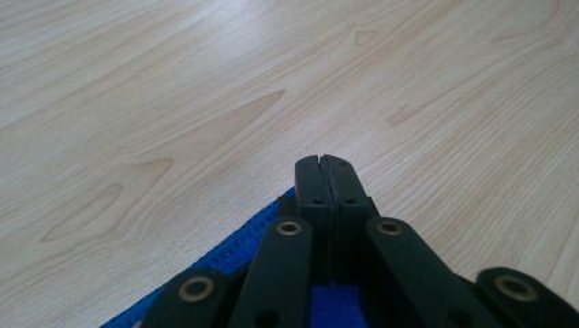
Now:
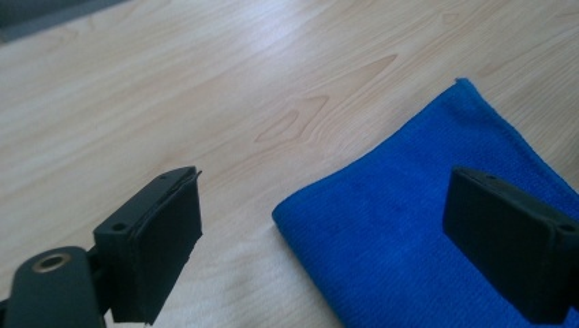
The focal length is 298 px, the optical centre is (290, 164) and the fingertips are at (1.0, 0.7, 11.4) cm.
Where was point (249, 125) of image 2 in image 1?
[39, 211]
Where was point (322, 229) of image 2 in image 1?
out of view
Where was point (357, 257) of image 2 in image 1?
out of view
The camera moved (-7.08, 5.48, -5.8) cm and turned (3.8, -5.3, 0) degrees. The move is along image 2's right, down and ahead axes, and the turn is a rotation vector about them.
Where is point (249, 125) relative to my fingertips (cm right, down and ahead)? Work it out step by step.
In image 1: (39, 211)
Lens distortion: small
Without the rotation = (39, 211) rotated by (-3.8, 5.3, 0) degrees = (80, 228)
Parallax in x = 80 - 249 = -169 px
Pixels from centre = 80 - 290 = -210 px
Depth = (focal length · move right - pixels from centre · move ahead) / parallax = (298 · (-7.08) - (-210) · (-5.8)) / (-169) = (-2109.84 - 1218) / (-169) = -3327.84 / (-169) = 19.7 cm
Right of the camera = (x - centre x) · depth / focal length = (249 - 290) · 19.7 / 298 = -2.7 cm
Down from the camera = (y - centre y) · depth / focal length = (125 - 164) · 19.7 / 298 = -2.6 cm
From the fingertips = (right, down, depth) - fingertips = (-2.7, -2.6, 19.7) - (1.0, 0.7, 11.4) = (-3.7, -3.3, 8.3) cm
If I closed now, would that point be between the fingertips? no
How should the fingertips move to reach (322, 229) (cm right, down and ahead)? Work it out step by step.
In image 1: out of view, so can't triangulate
Depth ≈ 15.2 cm
Right of the camera = (x - centre x) · depth / focal length = (322 - 290) · 15.2 / 298 = 1.6 cm
Down from the camera = (y - centre y) · depth / focal length = (229 - 164) · 15.2 / 298 = 3.3 cm
From the fingertips = (right, down, depth) - fingertips = (1.6, 3.3, 15.2) - (1.0, 0.7, 11.4) = (0.6, 2.6, 3.8) cm
If I closed now, would that point be between the fingertips? no
